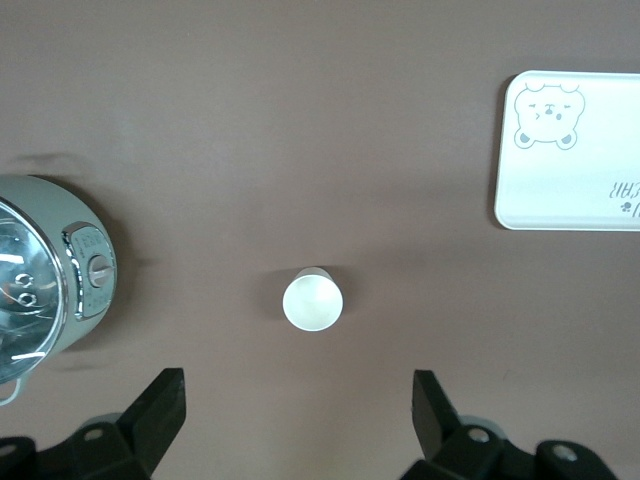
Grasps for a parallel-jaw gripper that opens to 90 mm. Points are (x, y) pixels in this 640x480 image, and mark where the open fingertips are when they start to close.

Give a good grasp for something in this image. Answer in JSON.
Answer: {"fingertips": [[279, 297], [345, 295]]}

